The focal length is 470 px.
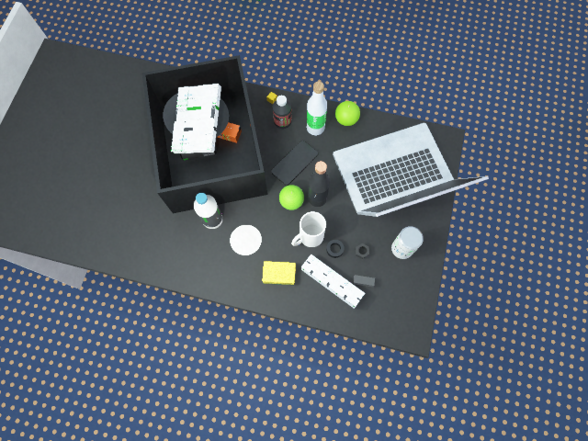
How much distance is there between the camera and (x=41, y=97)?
1.58m

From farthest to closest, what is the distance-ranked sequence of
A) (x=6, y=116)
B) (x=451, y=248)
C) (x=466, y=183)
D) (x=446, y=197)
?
(x=451, y=248) > (x=6, y=116) > (x=446, y=197) > (x=466, y=183)

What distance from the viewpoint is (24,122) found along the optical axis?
1551mm

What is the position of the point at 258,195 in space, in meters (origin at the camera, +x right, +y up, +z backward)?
(-0.110, 0.079, -1.451)

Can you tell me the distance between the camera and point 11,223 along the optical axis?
143.9 cm

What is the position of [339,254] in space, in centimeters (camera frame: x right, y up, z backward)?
(13.5, -9.9, -138.1)

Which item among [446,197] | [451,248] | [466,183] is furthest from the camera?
[451,248]

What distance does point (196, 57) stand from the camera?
9.048 feet

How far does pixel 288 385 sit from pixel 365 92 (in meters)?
1.64

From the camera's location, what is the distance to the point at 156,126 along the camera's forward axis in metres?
1.42

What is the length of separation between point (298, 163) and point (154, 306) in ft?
4.03

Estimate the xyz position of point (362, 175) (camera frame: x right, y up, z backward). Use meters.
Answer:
(0.216, 0.143, -1.469)

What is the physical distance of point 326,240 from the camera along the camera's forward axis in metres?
1.42

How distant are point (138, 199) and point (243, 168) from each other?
0.34m

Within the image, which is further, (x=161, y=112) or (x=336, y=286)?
(x=161, y=112)

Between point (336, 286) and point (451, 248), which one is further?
point (451, 248)

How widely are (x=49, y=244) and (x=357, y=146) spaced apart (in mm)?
1003

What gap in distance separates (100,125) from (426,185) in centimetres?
108.0

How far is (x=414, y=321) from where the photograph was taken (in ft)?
4.38

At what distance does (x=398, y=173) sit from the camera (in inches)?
57.83

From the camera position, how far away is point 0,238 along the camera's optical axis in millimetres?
1424

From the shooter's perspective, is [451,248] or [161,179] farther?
[451,248]

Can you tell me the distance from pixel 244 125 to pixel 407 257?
2.208ft
